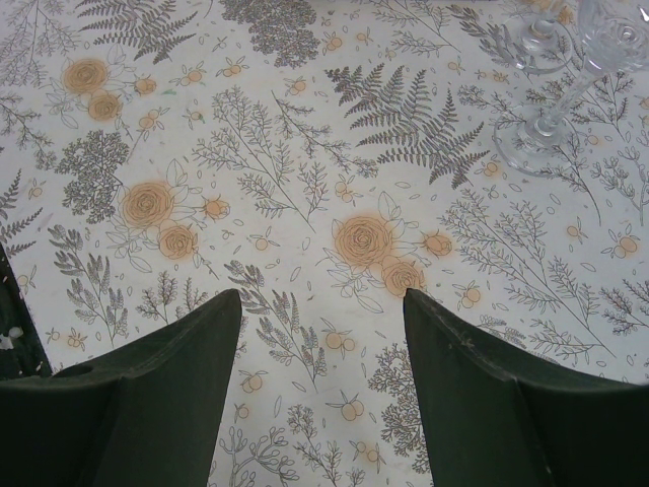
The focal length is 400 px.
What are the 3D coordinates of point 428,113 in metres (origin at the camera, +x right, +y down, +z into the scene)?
(0.089, -0.116, 0.340)

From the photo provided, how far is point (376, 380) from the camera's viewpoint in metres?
0.269

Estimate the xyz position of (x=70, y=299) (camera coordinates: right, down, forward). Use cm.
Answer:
(-18.5, 3.8, 28.7)

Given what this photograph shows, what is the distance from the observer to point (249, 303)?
28.7 cm

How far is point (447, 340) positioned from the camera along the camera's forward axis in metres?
0.097

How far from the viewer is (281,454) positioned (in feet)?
0.836

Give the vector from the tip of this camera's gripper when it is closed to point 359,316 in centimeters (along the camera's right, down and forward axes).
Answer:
(2.6, 2.9, 13.5)

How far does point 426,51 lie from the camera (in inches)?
14.27

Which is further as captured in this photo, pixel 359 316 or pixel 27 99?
pixel 27 99

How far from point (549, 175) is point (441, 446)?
0.288 m

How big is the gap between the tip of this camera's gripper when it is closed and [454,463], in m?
0.072

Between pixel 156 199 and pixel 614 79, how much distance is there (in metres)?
0.410

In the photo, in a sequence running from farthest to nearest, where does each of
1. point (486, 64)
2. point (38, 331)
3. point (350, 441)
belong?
point (486, 64)
point (38, 331)
point (350, 441)

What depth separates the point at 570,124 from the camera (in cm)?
33.7

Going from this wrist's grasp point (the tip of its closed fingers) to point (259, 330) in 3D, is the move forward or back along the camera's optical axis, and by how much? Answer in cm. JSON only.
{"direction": "forward", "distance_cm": 13.1}

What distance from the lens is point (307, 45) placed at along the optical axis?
1.196ft

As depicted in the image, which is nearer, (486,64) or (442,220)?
(442,220)

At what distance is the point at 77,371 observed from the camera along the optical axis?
74 millimetres

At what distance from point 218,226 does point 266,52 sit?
174 mm

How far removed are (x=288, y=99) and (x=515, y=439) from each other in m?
0.329

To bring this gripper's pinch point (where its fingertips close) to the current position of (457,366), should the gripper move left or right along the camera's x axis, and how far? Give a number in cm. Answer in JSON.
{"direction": "right", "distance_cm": 3.1}

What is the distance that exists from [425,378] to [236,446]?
0.609 ft

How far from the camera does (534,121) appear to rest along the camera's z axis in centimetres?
33.5

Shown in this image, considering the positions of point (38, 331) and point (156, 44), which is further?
point (156, 44)

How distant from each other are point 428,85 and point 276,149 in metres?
0.147

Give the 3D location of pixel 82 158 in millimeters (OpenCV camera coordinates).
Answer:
(-200, -73, 325)

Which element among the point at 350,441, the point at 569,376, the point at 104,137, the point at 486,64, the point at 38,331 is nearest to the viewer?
the point at 569,376
